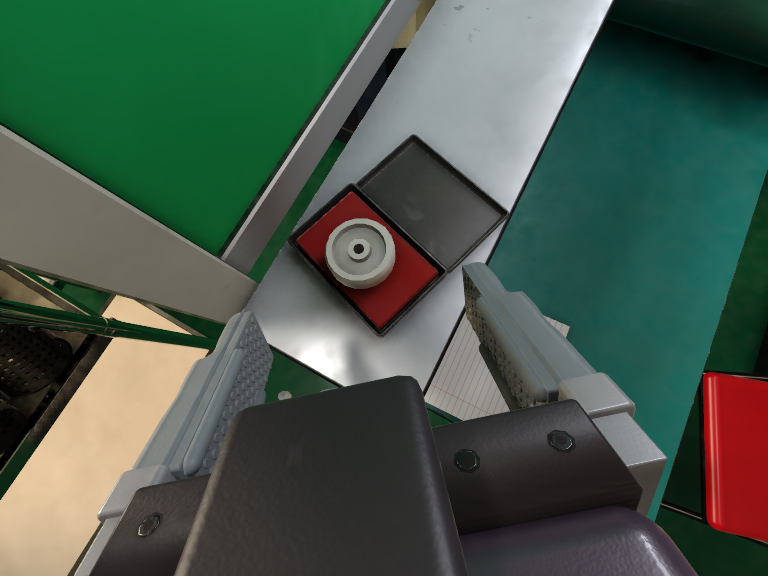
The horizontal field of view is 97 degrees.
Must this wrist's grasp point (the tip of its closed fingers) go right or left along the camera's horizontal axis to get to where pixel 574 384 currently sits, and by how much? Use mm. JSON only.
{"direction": "right", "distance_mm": 56}

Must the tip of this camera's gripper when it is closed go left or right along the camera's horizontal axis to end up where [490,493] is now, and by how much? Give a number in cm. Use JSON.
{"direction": "right", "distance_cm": 2.8}

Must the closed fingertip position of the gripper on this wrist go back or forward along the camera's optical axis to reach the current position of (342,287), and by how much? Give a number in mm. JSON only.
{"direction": "forward", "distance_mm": 102}

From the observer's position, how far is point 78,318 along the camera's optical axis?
656 millimetres

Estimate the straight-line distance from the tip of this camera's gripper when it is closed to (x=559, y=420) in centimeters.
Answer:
10.2

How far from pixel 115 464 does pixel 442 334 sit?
1.322 m

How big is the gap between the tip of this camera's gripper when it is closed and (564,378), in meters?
0.091

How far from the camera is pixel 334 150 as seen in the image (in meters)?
1.544

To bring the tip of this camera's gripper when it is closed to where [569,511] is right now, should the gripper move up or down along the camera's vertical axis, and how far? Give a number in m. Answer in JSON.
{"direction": "down", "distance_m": 0.024}

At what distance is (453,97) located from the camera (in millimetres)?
312

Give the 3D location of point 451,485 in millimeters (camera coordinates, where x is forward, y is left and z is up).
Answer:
(60, -12, -35)

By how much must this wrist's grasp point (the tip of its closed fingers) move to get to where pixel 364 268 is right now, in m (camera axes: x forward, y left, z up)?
(0.088, 0.005, 0.026)

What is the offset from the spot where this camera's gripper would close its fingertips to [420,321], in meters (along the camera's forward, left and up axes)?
(0.105, -0.038, -0.014)

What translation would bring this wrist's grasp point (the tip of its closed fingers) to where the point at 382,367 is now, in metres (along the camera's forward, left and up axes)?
(0.098, -0.008, -0.048)

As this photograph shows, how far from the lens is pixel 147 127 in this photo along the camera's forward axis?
0.517ft

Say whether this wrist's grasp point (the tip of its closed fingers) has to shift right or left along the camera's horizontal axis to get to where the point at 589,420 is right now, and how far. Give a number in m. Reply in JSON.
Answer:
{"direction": "right", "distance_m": 0.049}

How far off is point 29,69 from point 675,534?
1.684 meters

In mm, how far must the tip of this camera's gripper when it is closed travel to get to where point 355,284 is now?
87

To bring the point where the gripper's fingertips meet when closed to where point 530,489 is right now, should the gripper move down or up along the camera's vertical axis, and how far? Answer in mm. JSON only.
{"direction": "down", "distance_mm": 22}

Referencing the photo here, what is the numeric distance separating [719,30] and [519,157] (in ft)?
1.950
